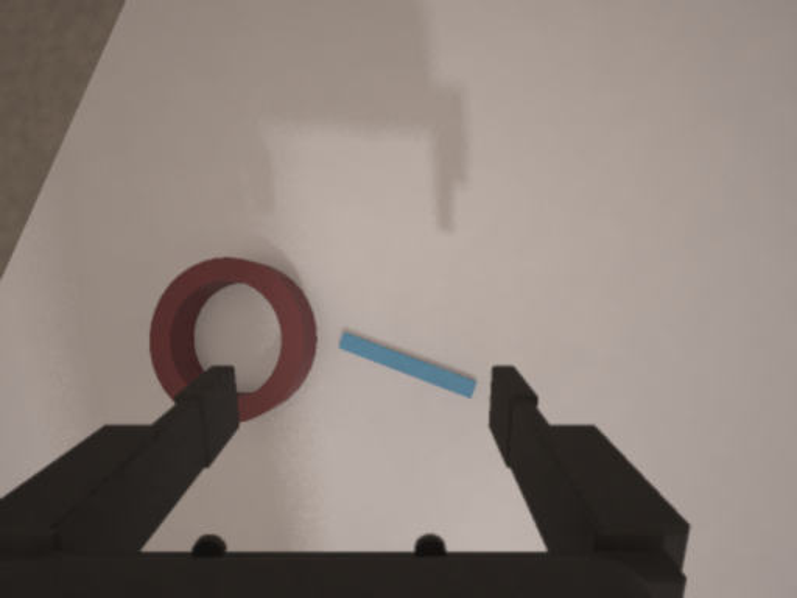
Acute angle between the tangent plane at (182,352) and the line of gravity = 0°
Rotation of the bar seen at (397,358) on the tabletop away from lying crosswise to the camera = 20°
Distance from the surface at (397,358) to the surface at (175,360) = 14 centimetres
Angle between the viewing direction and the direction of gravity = 8°
